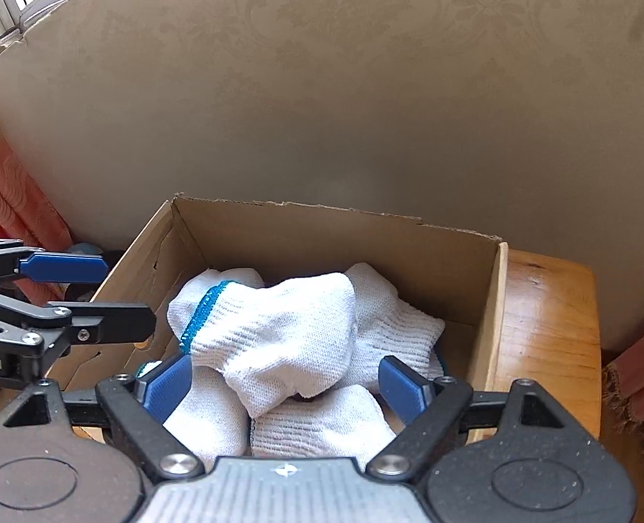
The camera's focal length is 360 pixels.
I need to know which of pixel (61, 408) and pixel (359, 215) is farther from the camera. Tell me briefly.
Answer:
Probably pixel (359, 215).
Which lies at a shorter distance from the camera: pixel (508, 184) or pixel (165, 312)? Tell me briefly.
Answer:
Pixel (165, 312), I think.
What's the range from the camera to pixel (223, 244)? [centimetres] Tell me briefly.
Answer:
34.5 cm from the camera.
